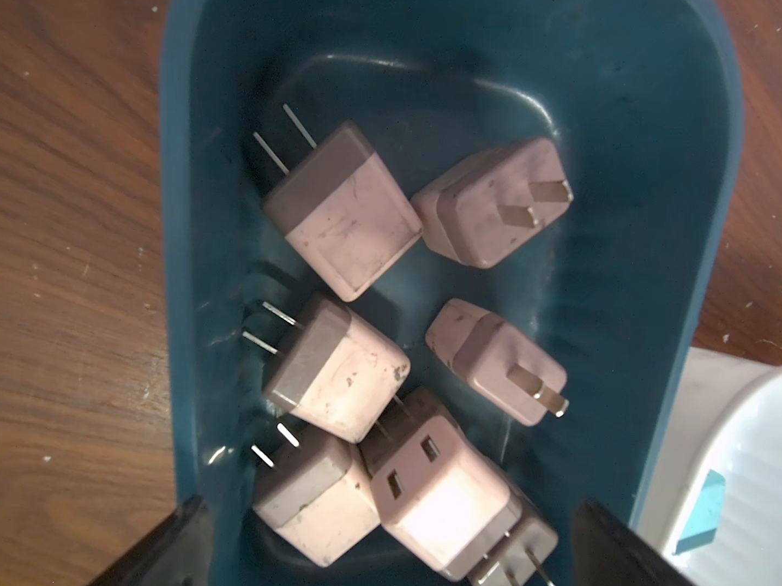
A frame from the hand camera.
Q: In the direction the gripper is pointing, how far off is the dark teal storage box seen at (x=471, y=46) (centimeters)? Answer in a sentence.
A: Looking down the gripper's axis, the fingertips are behind the dark teal storage box seen at (x=471, y=46) by 9.3 cm.
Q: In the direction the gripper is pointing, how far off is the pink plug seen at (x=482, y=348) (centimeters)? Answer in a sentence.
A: Looking down the gripper's axis, the fingertips are behind the pink plug seen at (x=482, y=348) by 4.4 cm.
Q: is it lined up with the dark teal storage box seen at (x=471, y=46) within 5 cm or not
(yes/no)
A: No.
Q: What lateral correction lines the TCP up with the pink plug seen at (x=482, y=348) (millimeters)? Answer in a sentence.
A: The horizontal offset in the image from the tool tip to the pink plug seen at (x=482, y=348) is 35 mm to the right.
